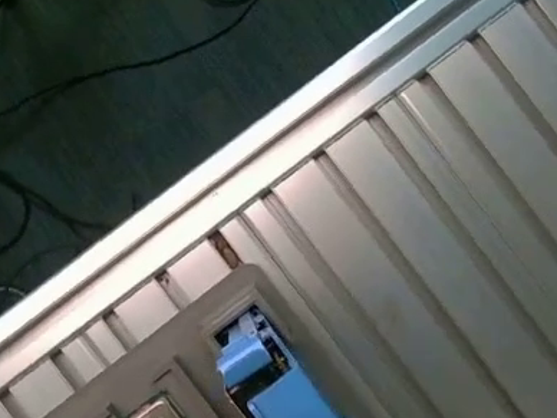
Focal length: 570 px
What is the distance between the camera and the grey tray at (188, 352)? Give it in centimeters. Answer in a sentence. It's about 32.8 centimeters away.
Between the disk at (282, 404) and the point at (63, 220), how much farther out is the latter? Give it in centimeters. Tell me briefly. Something like 96.7 centimeters.
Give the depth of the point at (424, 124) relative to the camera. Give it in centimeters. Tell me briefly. 35.6 centimeters from the camera.
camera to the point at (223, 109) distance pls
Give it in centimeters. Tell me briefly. 118.1 centimeters from the camera.
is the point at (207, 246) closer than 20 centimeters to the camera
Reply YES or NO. NO
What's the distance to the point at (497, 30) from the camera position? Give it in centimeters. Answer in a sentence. It's about 36.2 centimeters away.
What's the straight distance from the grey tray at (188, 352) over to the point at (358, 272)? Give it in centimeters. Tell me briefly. 11.2 centimeters
